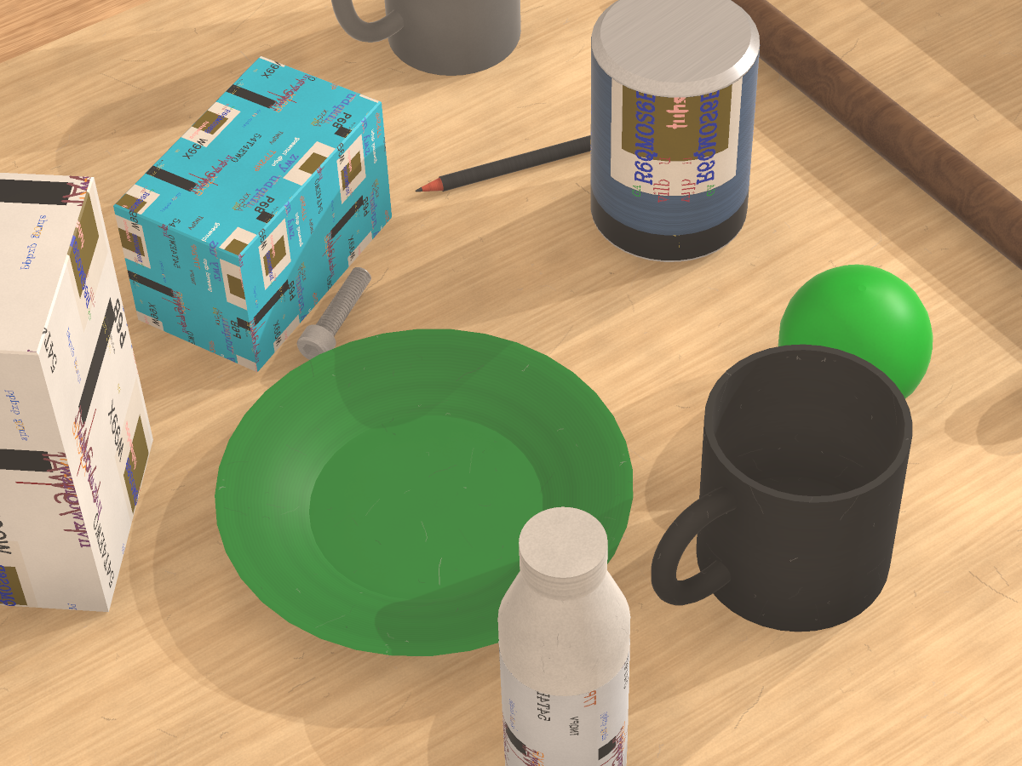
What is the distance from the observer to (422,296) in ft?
3.398

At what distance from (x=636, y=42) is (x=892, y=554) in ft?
0.817

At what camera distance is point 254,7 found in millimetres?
1176

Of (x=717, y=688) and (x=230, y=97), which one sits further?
(x=230, y=97)

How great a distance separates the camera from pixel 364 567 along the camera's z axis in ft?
3.049

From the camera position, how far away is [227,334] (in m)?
0.997

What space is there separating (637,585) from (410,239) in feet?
0.741

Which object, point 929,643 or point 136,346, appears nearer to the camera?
point 929,643

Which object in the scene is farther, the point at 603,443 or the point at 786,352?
the point at 603,443

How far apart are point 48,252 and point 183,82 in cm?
31.9

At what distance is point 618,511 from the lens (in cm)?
92.7

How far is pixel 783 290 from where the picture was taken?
1.032 m

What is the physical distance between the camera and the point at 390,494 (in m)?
0.954

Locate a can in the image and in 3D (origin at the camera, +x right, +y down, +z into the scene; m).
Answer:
[672, 125], at (0.070, -0.112, 0.977)

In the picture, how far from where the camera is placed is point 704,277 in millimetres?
1039

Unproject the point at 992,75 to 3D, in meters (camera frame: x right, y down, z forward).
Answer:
(0.241, -0.154, 1.127)

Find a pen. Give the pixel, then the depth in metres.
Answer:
(509, 165), 1.083 metres

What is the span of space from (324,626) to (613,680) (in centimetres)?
14.9

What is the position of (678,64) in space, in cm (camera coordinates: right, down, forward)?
(7.2, -13.8, 97.1)
